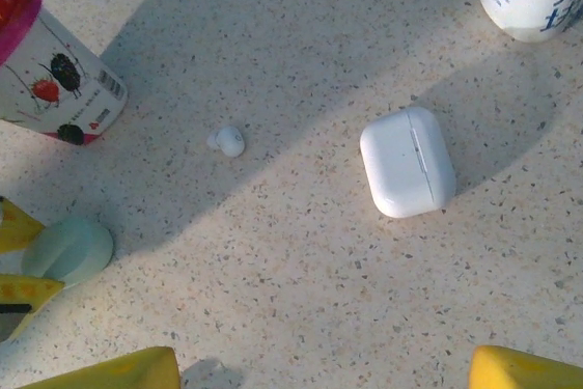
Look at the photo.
<question>To slide the white charging case at column 409, row 166 away from the centre of the photo, which side of it should I push, right or left?
A. left
B. right</question>
<answer>A</answer>
<question>If the pink-lidded cup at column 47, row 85 and the white earbud at column 226, row 139 were packed in a box in reverse order from how the photo shows them, which side would the pink-lidded cup be on, left or right?
A. left
B. right</question>
<answer>B</answer>
<question>Suppose the image were accidentally flipped left-to-right. On which side of centre would the pink-lidded cup then be, left or right?
A. right
B. left</question>
<answer>A</answer>
<question>Is the white charging case at column 409, row 166 less likely than the white earbud at column 226, row 139 to fit entirely within the robot hand?
A. no
B. yes</question>
<answer>B</answer>
<question>In a smallest-to-largest lineup, would putting the white charging case at column 409, row 166 after the white earbud at column 226, row 139 be a mistake?
A. yes
B. no</question>
<answer>B</answer>
